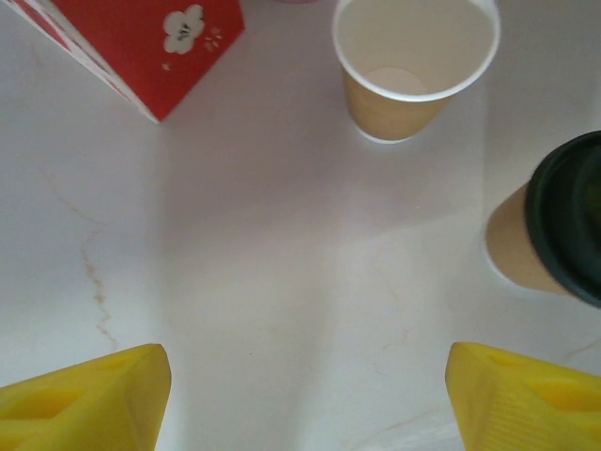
If you packed items into a bag while scanning the picture left to right, would the black lid go in after the kraft paper cup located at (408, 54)?
yes
If someone who confuses left with right were asked to point at the object on the left here, which would they point at, the kraft paper cup or the black lid?
the black lid
